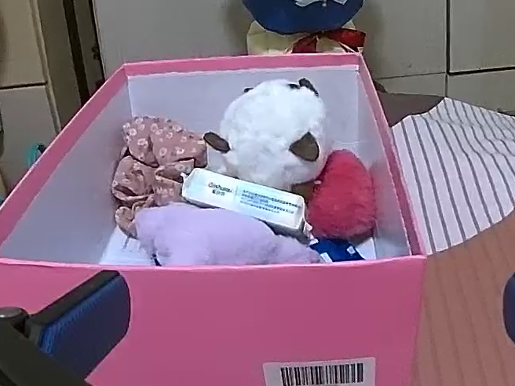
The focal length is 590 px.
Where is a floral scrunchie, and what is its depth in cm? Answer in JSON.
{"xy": [146, 166], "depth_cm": 44.1}
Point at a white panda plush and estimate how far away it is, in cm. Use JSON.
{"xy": [272, 130], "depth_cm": 36.8}
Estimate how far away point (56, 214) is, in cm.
33.0
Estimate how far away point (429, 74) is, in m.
1.21
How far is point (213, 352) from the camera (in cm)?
24.0
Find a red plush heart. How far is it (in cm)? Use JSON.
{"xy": [344, 194], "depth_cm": 38.9}
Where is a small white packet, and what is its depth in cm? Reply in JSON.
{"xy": [244, 198], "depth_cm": 36.6}
